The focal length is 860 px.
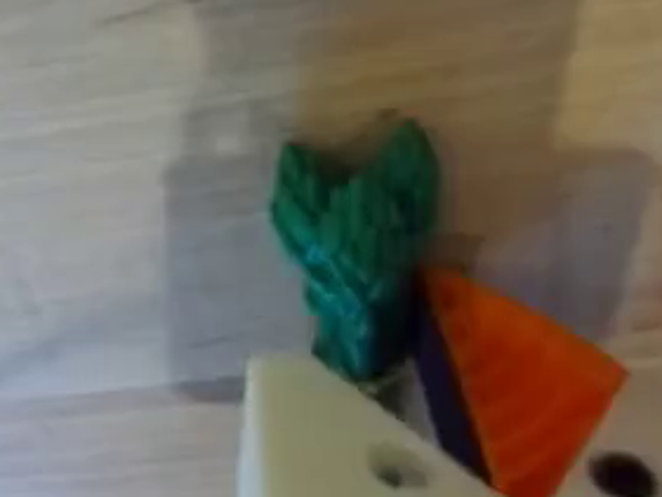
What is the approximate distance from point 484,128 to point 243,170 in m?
0.05

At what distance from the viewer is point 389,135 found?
0.591 ft

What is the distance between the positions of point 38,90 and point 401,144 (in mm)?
74

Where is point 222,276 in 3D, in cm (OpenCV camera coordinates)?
(-2.5, 0.6, 19.6)

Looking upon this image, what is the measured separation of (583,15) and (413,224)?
0.174ft

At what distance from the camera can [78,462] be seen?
0.22m

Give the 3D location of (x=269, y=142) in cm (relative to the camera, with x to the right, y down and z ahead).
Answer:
(-1.3, -2.2, 18.0)

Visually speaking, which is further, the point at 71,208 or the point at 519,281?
the point at 519,281

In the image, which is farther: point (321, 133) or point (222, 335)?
point (222, 335)

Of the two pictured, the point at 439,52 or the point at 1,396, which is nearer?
the point at 439,52

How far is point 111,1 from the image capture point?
6.31 inches

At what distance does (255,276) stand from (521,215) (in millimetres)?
61

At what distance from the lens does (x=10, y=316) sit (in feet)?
0.63

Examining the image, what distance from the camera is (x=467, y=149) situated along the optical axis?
18.8 centimetres

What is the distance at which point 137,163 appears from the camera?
17.8 centimetres

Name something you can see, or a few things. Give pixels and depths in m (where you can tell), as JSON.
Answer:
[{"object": "bare white holder", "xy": [316, 460]}, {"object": "dark green vegetable", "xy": [359, 241], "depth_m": 0.185}]

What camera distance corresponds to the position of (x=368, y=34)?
172 millimetres

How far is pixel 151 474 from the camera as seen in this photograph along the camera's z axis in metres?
0.23
